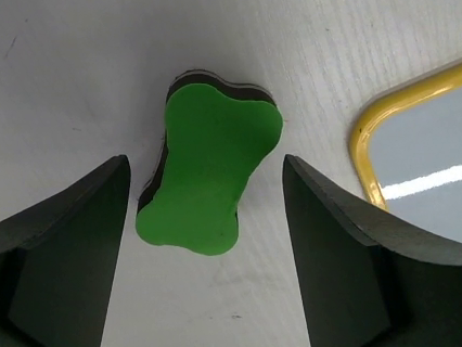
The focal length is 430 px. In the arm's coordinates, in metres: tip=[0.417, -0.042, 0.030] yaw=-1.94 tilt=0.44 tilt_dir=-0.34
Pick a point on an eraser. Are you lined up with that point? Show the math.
Eraser: at (207, 169)
Spot straight below the gripper: (205, 160)
Error right in the picture: about 0.001 m
Error up in the picture: about -0.004 m
Picture right, in the arm's axes = (cos(yaw), sin(yaw)) = (cos(-1.94), sin(-1.94)) = (-0.361, -0.933)
Picture up, in the arm's axes = (-sin(yaw), cos(yaw)) = (0.933, -0.361)
Move = error right * picture right + error up * picture up = 0.001 * (-0.361, -0.933) + (-0.004) * (0.933, -0.361) = (-0.004, 0.001) m
New position = tip + move = (0.417, -0.042) + (-0.004, 0.001) = (0.413, -0.041) m
Distance to move = sqrt((-0.004)^2 + 0.001^2) = 0.004 m
Lined up (within 0.02 m)? 0.004 < 0.02, so yes
